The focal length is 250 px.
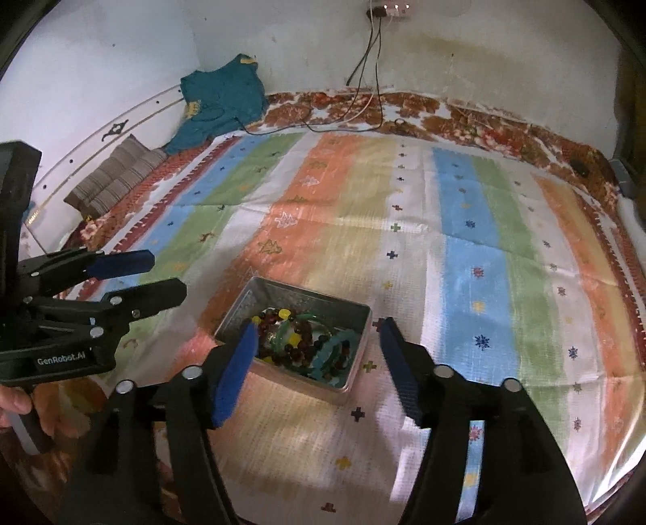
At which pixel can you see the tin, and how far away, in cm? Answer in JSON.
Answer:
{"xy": [355, 318], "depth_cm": 25.7}

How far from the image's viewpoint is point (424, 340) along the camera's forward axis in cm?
26.5

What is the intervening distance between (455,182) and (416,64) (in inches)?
24.76

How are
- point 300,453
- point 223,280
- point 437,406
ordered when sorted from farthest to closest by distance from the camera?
point 223,280 > point 300,453 > point 437,406

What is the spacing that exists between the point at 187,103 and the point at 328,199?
3.252 ft

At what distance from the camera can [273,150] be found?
0.63 meters

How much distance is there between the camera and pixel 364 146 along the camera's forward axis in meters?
0.60

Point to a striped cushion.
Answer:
[113,177]

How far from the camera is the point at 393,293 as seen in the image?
0.32 meters

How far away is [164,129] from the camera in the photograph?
835 mm

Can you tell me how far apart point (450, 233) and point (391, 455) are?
13.43 inches

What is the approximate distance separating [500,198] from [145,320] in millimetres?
719

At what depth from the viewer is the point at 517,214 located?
40.1cm

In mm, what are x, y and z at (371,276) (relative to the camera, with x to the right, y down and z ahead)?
(68, 17, 341)

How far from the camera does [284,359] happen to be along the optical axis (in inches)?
10.48

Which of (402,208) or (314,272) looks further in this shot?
(402,208)

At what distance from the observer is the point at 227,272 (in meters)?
0.35

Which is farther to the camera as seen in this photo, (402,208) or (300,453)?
(402,208)

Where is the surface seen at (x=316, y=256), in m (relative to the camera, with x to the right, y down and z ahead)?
(-0.008, -0.012, 0.375)
